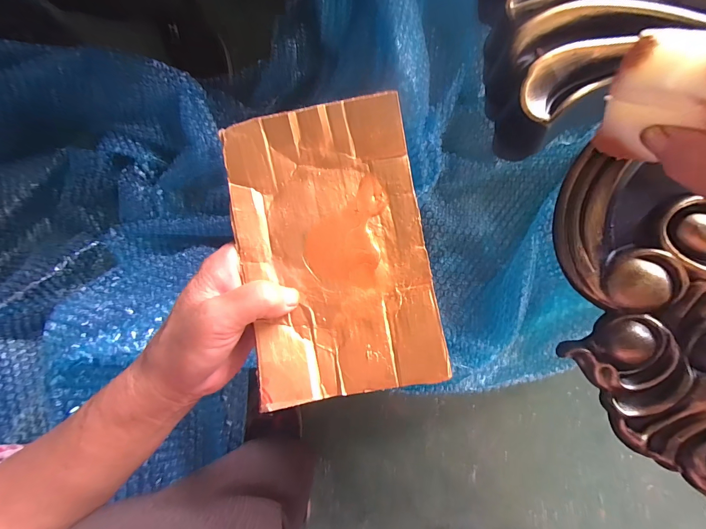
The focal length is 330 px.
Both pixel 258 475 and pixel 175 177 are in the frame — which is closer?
pixel 258 475

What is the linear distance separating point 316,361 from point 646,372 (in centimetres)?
19.2

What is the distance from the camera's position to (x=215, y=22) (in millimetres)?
533

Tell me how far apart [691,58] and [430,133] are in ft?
1.04

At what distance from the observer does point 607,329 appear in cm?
19.5

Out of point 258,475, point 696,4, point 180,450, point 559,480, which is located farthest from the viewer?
point 559,480

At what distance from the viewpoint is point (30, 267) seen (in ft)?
1.53

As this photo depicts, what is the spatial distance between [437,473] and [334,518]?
0.574 feet

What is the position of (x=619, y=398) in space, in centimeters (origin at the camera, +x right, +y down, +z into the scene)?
(15.9, 8.0, 19.4)

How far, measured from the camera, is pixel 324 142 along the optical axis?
7.80 inches

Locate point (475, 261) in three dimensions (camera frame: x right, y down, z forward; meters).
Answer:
(0.188, -0.005, 0.499)

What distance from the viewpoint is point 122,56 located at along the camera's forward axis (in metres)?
0.46

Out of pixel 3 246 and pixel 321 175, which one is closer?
pixel 321 175

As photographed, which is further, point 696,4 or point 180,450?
point 180,450

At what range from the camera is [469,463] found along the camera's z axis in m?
0.49

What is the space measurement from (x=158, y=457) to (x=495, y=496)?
0.46 metres

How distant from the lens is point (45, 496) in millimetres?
179

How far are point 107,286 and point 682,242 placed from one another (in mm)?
516

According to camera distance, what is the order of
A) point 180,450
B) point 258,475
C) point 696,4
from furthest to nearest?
point 180,450 > point 258,475 > point 696,4

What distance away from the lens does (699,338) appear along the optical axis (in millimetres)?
184

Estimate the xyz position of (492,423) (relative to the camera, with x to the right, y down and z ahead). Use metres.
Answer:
(0.209, 0.238, 0.488)

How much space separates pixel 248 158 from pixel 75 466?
0.655ft

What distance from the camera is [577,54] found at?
0.663ft
